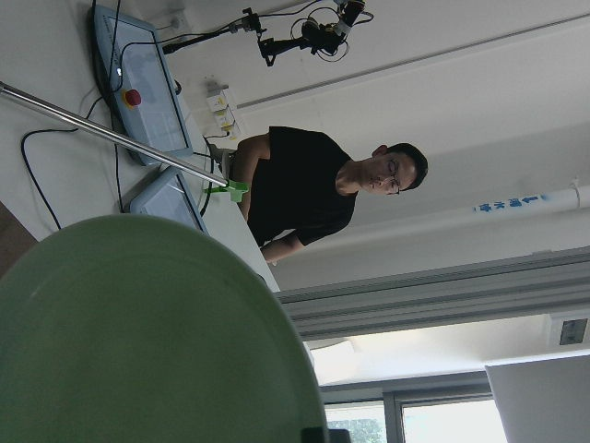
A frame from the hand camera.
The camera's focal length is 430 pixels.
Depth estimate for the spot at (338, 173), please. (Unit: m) Somewhere near 1.624 m.
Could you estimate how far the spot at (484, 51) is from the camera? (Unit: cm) Maybe 225.7 cm.
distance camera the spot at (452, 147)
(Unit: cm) The depth is 262.9 cm.
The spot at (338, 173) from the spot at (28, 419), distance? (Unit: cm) Somewhere around 148.5 cm.
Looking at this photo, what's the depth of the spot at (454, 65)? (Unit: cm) I'd say 232.1 cm.
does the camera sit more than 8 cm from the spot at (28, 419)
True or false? True.
